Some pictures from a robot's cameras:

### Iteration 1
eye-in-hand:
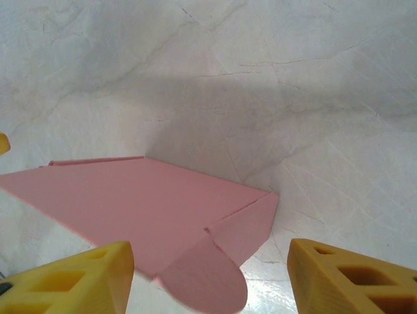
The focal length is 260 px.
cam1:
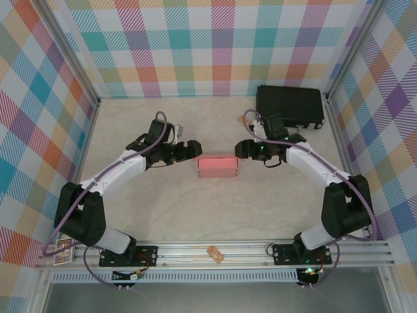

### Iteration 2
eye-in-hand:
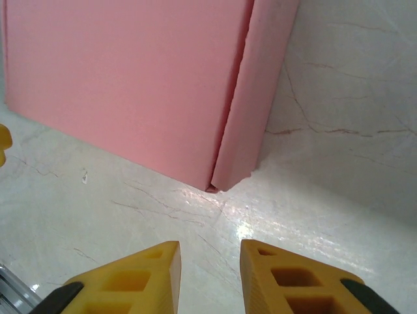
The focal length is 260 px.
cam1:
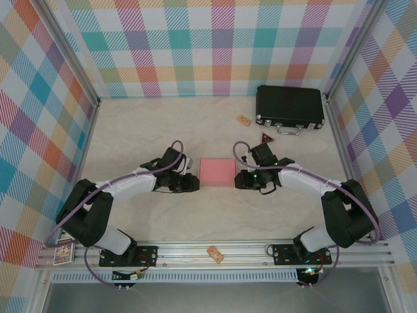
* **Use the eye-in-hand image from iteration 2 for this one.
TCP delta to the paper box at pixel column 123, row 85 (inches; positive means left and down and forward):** [+1.4, -2.1, +1.6]
